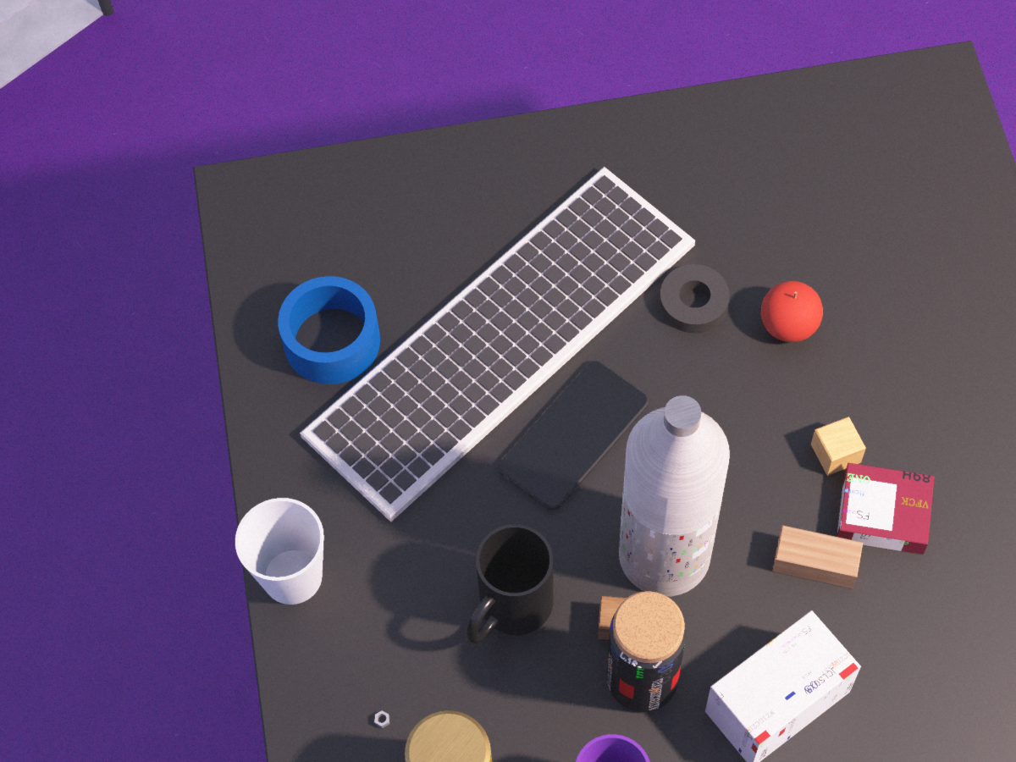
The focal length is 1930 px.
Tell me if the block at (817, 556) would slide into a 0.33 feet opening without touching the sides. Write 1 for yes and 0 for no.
1
